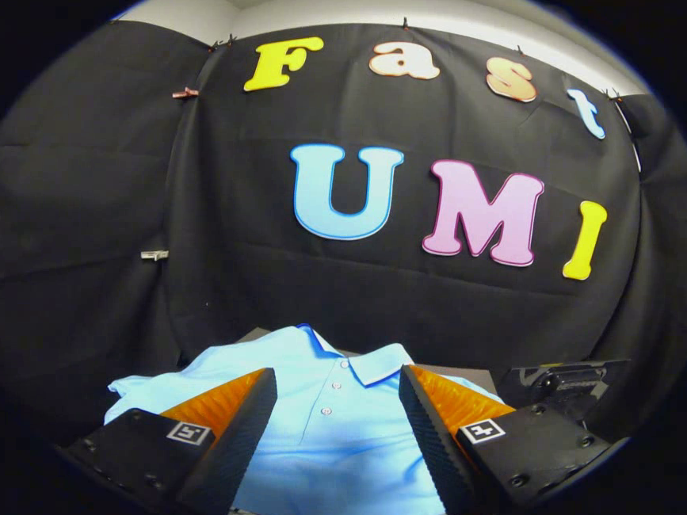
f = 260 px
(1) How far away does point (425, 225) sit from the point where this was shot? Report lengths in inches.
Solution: around 27.4 inches
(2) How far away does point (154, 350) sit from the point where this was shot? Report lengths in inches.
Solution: around 29.0 inches
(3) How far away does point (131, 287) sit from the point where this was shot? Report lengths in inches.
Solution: around 25.6 inches
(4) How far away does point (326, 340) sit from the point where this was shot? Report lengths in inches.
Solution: around 32.2 inches
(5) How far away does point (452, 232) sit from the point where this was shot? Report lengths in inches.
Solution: around 26.9 inches
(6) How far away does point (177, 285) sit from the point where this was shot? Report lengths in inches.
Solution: around 31.7 inches
